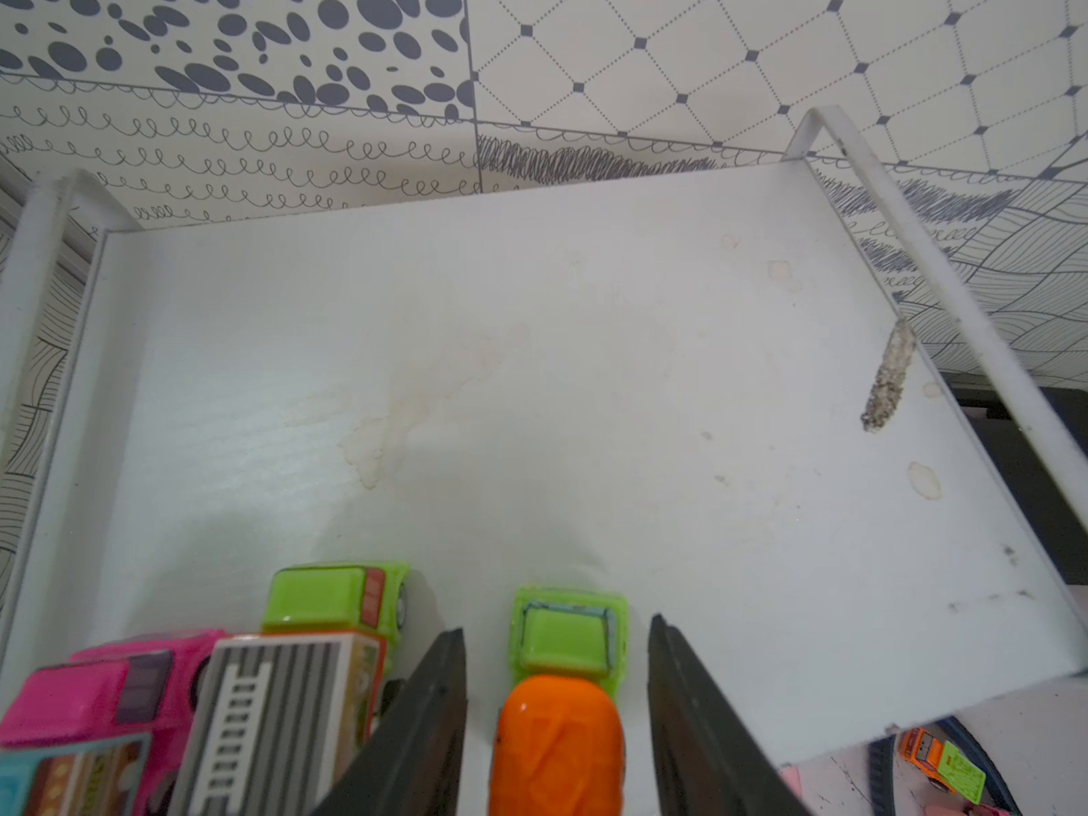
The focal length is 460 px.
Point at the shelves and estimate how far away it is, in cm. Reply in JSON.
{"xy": [550, 353], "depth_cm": 16.0}
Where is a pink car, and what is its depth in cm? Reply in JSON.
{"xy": [105, 685], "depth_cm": 9.0}
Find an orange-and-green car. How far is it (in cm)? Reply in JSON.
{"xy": [561, 734], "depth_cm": 8.2}
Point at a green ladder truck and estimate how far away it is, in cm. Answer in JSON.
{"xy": [332, 600], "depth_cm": 9.9}
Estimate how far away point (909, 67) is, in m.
0.279
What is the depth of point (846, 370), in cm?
16.6
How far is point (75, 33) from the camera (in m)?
0.283
